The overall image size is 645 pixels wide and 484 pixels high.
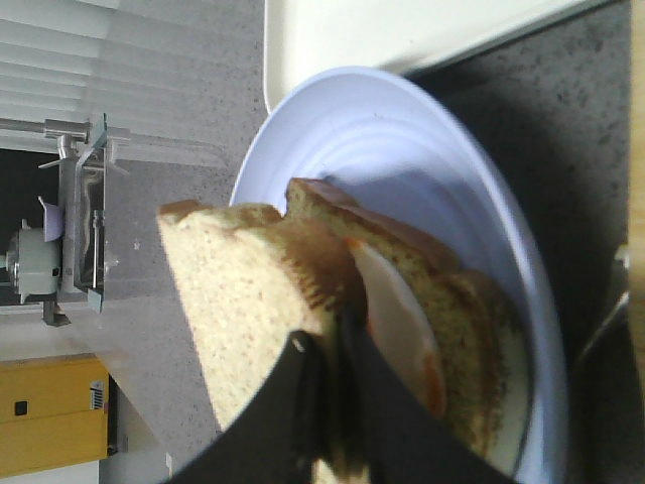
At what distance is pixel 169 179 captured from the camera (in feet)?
1.679

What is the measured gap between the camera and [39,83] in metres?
1.165

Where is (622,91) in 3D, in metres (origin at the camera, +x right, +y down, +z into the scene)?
(0.078, -0.036, 0.130)

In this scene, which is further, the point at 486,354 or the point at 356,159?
the point at 356,159

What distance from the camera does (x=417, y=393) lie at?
141 mm

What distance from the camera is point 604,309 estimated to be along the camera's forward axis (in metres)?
0.130

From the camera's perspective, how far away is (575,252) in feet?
0.457

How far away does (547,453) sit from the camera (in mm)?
118

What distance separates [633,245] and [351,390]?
3.06 inches

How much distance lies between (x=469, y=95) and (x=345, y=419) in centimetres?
13.2

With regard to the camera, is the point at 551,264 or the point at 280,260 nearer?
the point at 280,260

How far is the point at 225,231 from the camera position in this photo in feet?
0.458

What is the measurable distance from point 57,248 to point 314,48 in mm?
1591

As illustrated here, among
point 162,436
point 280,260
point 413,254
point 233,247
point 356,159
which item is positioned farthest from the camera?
point 162,436

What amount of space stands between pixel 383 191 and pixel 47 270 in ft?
5.417

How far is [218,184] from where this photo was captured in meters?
0.388

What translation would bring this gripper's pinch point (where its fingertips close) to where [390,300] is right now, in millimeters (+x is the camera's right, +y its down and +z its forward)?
(19, -10, 36)

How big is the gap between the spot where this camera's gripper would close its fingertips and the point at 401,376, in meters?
0.036

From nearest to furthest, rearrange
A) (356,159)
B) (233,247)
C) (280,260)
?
1. (280,260)
2. (233,247)
3. (356,159)

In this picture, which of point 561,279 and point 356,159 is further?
point 356,159

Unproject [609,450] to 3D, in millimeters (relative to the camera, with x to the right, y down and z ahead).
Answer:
(74, 56, 128)

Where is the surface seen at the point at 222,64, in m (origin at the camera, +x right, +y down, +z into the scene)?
(-0.077, -0.131, 0.394)

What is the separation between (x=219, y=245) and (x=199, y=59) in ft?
1.137

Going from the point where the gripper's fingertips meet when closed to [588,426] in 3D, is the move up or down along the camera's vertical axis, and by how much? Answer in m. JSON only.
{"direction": "down", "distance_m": 0.020}

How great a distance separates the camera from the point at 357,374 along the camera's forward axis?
0.291ft

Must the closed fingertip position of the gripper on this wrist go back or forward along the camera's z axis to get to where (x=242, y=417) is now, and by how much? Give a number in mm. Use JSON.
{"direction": "back", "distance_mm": 37}

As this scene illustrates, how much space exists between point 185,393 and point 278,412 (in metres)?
0.388
